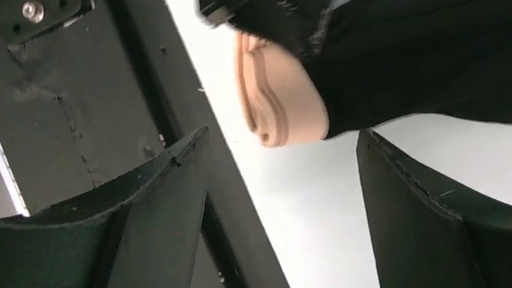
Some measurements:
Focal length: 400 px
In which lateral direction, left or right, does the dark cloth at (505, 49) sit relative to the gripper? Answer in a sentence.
It's right for the dark cloth at (505, 49).

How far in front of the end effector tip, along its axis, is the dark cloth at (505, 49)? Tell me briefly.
Close to 89 millimetres.

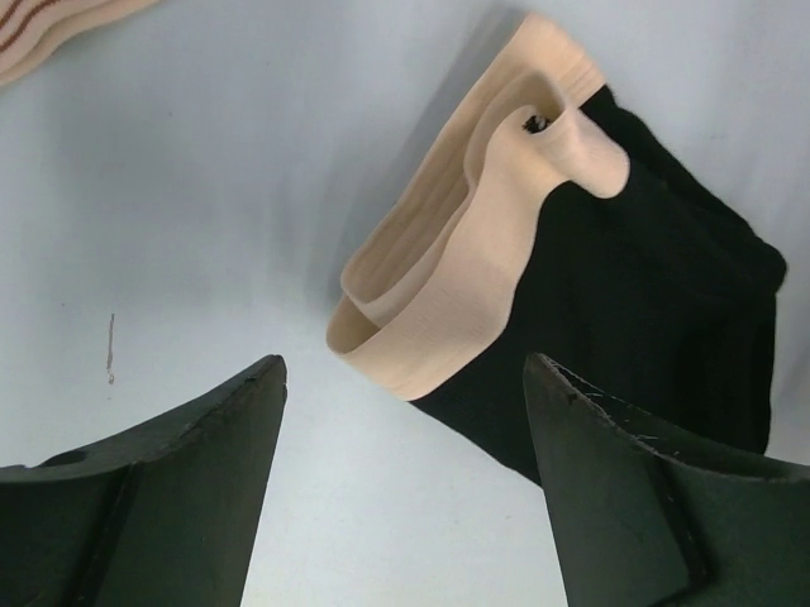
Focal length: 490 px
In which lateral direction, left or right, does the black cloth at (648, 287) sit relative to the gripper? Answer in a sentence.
It's right for the black cloth at (648, 287).

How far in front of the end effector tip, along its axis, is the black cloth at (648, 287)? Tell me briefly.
Close to 56 millimetres.

